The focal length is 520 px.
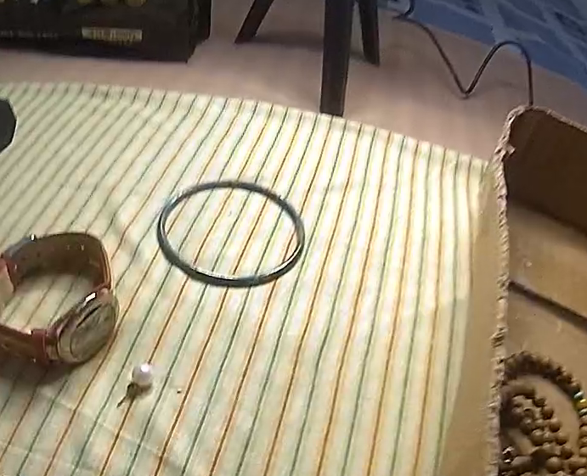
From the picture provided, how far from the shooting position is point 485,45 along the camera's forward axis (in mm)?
564

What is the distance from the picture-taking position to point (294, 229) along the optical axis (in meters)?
0.261

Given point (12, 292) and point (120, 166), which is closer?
point (12, 292)

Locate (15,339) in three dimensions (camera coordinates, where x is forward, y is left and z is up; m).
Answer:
(0.173, 0.103, -0.036)

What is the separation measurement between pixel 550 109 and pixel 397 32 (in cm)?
16.3

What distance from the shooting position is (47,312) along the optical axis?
0.200 m

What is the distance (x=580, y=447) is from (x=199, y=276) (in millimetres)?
191

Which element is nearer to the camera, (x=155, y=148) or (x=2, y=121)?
(x=2, y=121)

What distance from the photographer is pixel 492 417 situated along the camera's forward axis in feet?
0.442

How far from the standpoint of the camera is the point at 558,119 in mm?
273

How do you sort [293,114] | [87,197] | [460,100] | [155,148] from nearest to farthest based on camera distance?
1. [87,197]
2. [155,148]
3. [293,114]
4. [460,100]

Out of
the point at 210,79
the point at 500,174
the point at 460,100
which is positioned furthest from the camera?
the point at 460,100

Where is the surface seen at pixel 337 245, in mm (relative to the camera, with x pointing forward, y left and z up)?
(257, -22, -3)

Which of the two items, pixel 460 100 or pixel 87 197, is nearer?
pixel 87 197

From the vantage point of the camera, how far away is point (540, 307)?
0.818 feet

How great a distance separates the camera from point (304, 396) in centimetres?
19.6

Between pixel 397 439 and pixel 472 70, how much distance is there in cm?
38.4

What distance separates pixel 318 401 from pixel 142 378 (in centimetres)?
6.9

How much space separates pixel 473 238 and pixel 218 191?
0.466ft

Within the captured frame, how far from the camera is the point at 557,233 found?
29.3cm

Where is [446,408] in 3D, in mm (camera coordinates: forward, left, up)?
(205, -66, -67)

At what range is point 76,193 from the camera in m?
0.253

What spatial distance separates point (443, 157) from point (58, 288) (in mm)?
245
